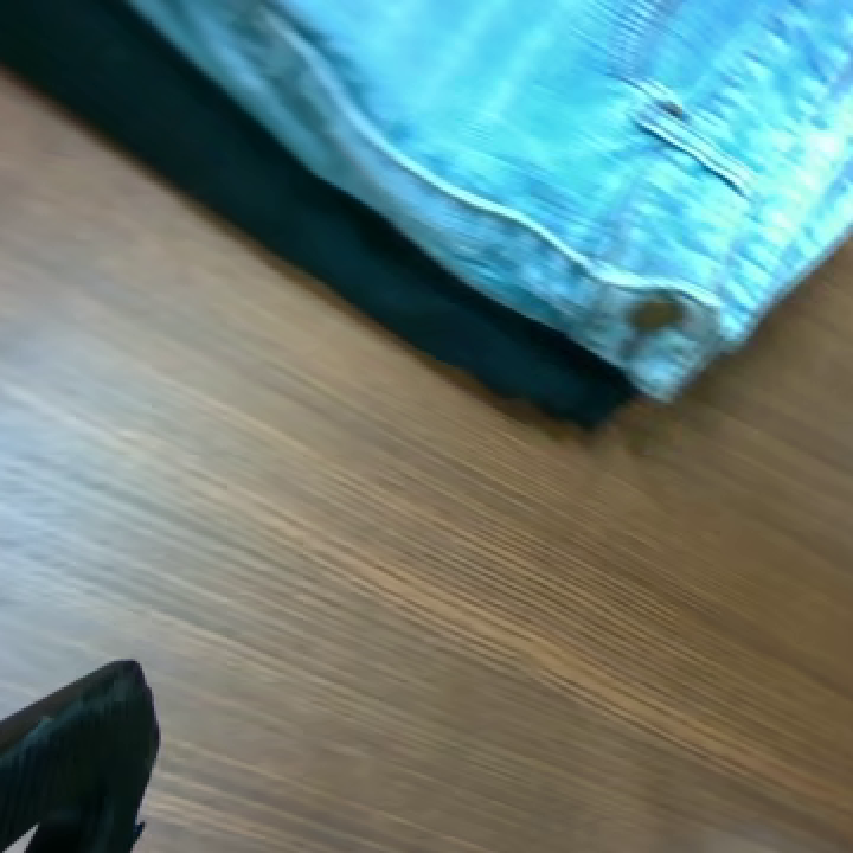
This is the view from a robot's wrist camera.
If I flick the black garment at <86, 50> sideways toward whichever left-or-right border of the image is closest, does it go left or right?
left
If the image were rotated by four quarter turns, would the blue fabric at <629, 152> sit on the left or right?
right
